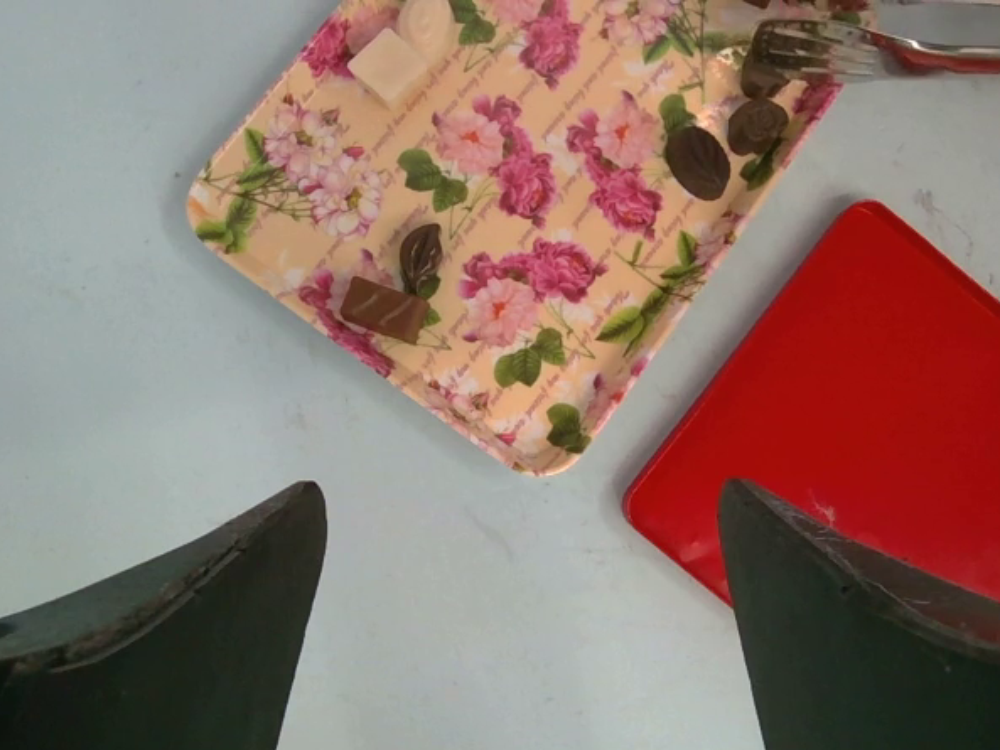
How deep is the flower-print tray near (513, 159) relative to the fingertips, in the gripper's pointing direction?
~23.1 centimetres
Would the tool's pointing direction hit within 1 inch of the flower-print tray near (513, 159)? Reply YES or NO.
NO
